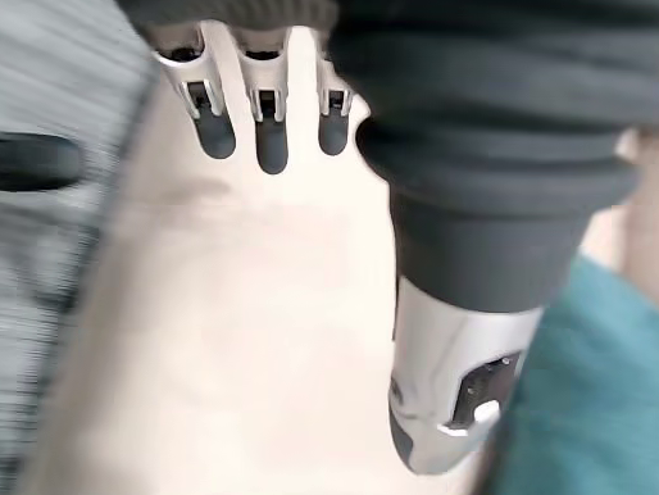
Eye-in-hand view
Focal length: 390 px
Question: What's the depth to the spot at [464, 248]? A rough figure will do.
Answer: I'd estimate 6 cm.

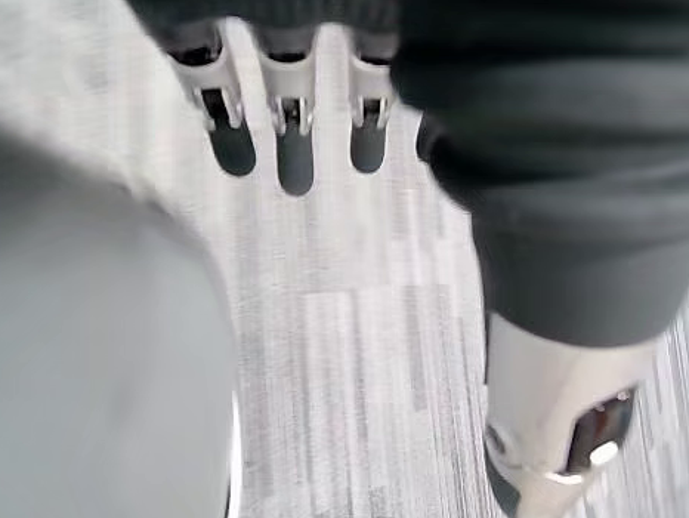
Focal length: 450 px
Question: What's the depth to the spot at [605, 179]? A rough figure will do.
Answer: I'd estimate 5 cm.

